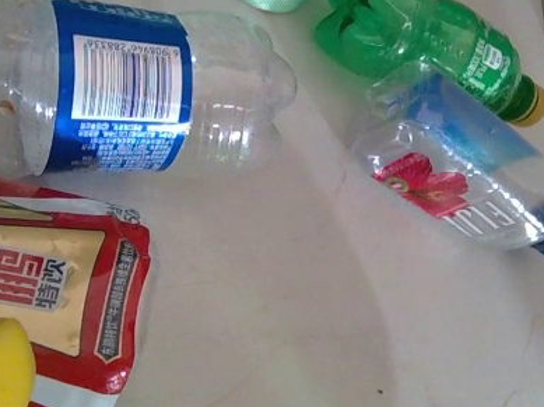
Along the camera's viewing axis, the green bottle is 27.1 cm out.
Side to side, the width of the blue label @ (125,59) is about 3.9 cm.
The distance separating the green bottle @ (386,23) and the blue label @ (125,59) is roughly 14.8 cm.
